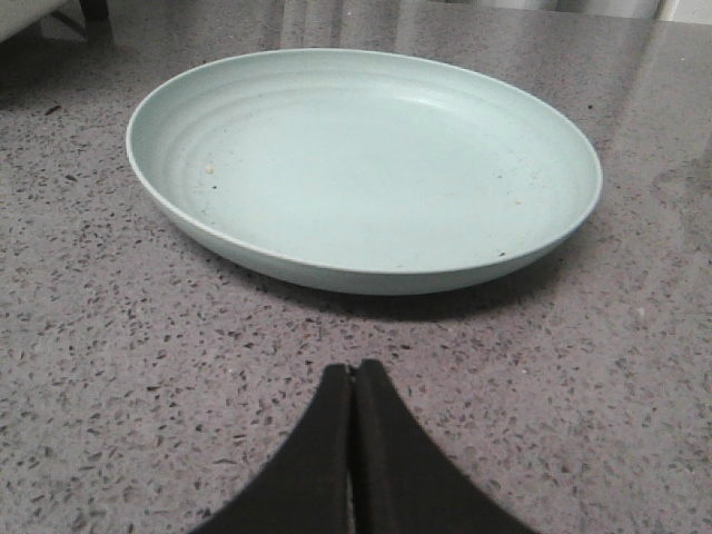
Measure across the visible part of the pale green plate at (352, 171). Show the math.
Real span ~ 18.5 cm
Opposite edges: (127, 151), (598, 193)
Span in pixels = sqrt((598 - 127)**2 + (193 - 151)**2) = 473 px
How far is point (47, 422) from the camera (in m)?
0.150
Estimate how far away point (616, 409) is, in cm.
16.8
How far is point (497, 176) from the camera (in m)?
0.267
